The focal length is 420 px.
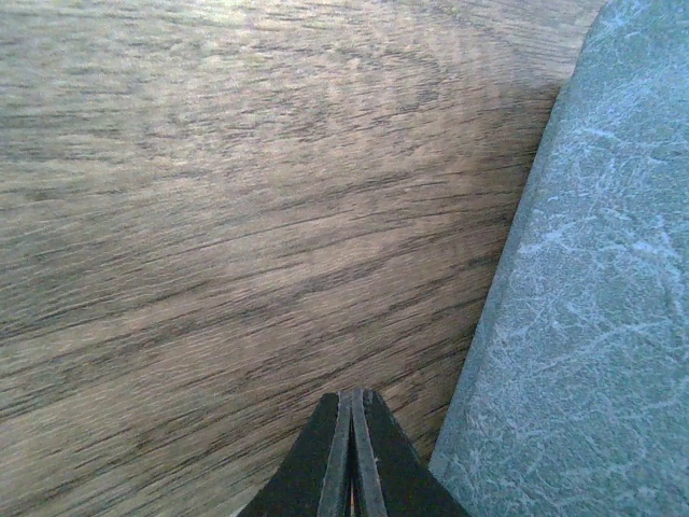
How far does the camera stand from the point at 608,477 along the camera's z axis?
66mm

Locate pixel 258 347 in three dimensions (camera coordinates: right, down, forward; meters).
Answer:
(-0.019, 0.018, 0.087)

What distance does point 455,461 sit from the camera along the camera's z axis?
0.087m

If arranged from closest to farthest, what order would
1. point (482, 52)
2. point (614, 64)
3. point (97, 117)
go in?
point (97, 117), point (614, 64), point (482, 52)

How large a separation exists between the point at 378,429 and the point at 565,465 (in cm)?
3.3

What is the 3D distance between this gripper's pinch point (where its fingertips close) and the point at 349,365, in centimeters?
1.1

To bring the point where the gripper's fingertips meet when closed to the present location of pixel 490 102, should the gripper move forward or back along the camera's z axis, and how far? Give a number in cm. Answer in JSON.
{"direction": "forward", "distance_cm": 2.0}

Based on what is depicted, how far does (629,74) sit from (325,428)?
93 millimetres

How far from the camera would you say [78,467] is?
72 millimetres

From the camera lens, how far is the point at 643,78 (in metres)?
0.084

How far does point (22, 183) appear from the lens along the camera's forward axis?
2.56 inches

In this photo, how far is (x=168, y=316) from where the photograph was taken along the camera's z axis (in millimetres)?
78

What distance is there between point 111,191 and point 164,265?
15mm

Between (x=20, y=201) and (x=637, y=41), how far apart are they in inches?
4.71

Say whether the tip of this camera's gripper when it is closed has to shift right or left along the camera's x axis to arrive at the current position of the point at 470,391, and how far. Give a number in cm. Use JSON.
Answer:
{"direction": "right", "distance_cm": 2.6}

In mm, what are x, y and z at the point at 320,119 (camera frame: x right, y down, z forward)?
(-6, -31, 90)

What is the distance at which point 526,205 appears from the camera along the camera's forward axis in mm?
104

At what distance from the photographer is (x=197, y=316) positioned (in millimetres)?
80

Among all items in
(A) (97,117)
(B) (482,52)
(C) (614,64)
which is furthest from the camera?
(B) (482,52)

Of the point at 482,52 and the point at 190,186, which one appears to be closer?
the point at 190,186

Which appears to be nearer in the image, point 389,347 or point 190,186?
point 190,186

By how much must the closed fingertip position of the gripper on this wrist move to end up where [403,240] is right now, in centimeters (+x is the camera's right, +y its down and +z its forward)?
(1.3, -4.0, 0.9)

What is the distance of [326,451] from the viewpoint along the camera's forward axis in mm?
65

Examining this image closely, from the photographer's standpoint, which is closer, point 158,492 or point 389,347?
point 158,492

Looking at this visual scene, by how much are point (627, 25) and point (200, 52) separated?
0.293 ft

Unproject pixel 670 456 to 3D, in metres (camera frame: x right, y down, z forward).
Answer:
(0.048, 0.029, 0.062)
